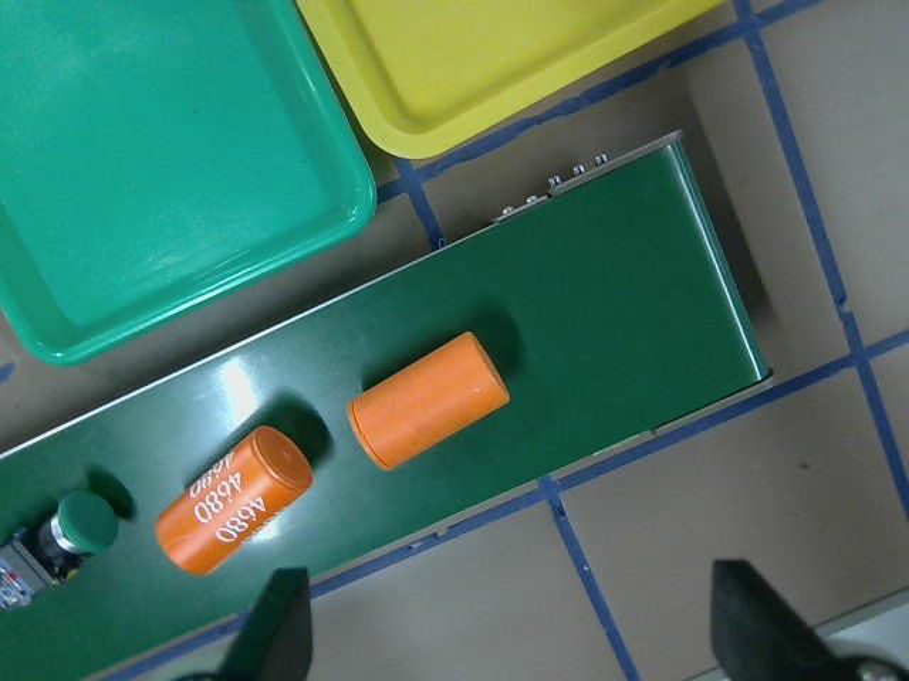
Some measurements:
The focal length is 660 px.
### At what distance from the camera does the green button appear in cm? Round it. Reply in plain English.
It's roughly 39 centimetres from the lens.

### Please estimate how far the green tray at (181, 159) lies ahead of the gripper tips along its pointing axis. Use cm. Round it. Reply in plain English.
About 28 centimetres.

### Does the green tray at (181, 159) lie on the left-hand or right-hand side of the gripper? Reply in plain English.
The green tray at (181, 159)? left.

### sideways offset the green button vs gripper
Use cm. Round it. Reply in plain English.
Maybe 23 centimetres to the left.

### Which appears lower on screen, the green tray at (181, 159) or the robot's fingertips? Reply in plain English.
The robot's fingertips are lower in the picture.

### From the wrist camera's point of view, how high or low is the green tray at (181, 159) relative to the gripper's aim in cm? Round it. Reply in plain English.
Roughly 14 centimetres up.

